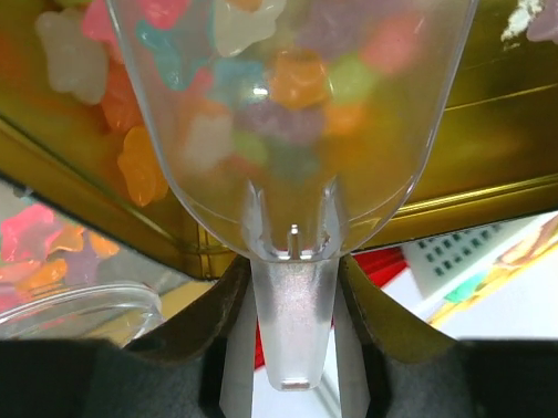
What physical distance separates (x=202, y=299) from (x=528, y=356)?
7.8 centimetres

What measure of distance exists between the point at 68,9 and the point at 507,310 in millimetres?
632

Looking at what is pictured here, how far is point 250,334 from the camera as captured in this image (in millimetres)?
104

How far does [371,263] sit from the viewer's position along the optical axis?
377 millimetres

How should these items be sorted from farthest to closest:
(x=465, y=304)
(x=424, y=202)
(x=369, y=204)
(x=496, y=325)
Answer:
(x=496, y=325)
(x=465, y=304)
(x=424, y=202)
(x=369, y=204)

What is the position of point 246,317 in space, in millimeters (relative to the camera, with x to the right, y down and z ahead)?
(-7, 25, 99)

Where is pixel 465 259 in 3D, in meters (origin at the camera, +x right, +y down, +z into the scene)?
(0.146, 0.039, 0.331)

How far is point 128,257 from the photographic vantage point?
233mm

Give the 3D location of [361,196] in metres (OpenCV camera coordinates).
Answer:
(0.022, -0.003, 0.113)

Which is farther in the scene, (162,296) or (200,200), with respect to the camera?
(162,296)

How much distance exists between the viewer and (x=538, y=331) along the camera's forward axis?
22.04 inches

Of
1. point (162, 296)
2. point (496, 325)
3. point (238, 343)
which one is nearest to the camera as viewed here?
point (238, 343)

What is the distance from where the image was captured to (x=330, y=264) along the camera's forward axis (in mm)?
124

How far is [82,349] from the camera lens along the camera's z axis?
35 mm

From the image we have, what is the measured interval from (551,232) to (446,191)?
0.728 ft

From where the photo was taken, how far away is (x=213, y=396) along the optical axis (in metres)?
0.061

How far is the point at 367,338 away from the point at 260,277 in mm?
54

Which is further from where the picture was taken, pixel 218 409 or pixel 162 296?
pixel 162 296

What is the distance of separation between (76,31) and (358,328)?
104mm

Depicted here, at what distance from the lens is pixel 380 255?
39.0 cm

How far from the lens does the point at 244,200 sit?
114 mm

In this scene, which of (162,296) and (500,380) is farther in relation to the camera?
(162,296)

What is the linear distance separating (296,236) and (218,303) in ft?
0.100
